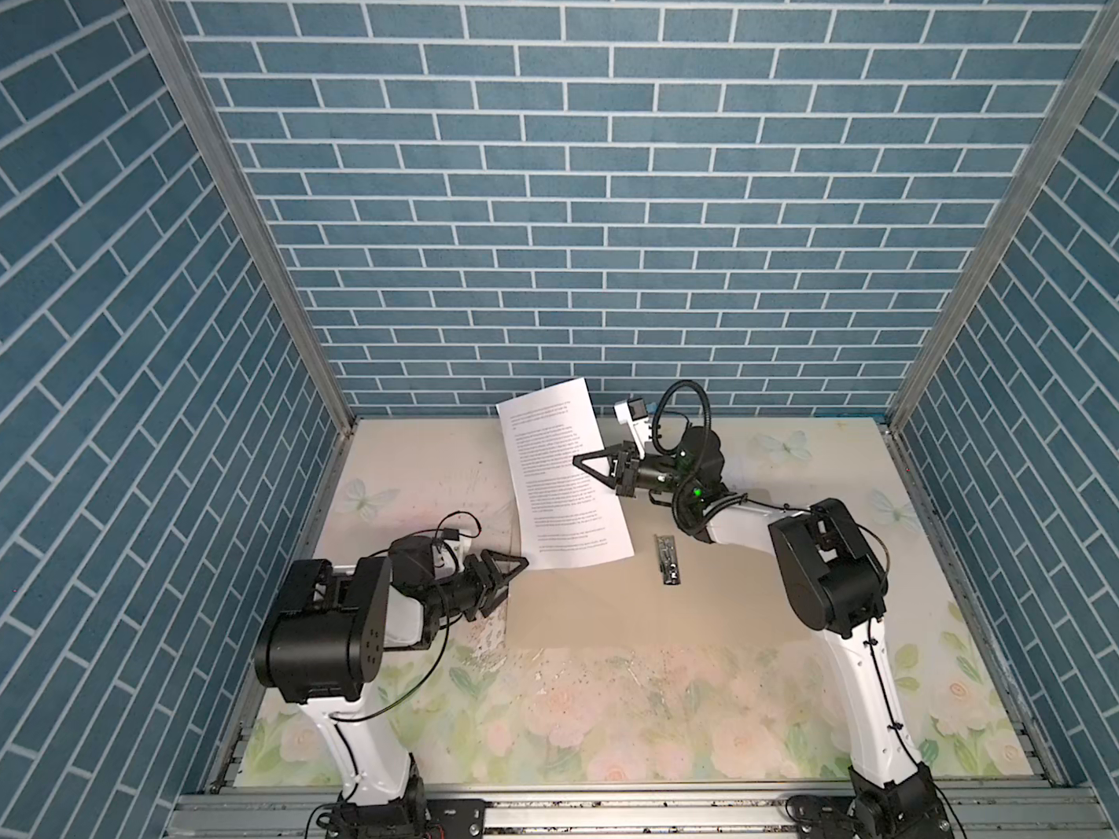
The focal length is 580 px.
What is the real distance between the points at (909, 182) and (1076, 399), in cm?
40.5
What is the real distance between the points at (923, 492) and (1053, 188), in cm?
57.0
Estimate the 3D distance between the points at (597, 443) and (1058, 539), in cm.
69.1
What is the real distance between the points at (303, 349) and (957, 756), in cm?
128.7
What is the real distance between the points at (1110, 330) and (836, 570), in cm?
51.6
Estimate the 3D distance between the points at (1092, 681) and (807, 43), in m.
0.934
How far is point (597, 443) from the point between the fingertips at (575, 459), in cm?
4.3
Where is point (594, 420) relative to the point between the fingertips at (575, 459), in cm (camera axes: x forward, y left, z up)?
-1.9, -3.1, 6.1
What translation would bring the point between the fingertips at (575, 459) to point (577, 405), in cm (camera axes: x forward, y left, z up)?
-1.8, -0.4, 8.4
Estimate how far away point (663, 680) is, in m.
0.883
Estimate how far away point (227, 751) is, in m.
0.859
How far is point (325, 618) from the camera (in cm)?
52.4
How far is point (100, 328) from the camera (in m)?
0.656
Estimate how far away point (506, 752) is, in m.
0.818
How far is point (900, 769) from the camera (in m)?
0.655
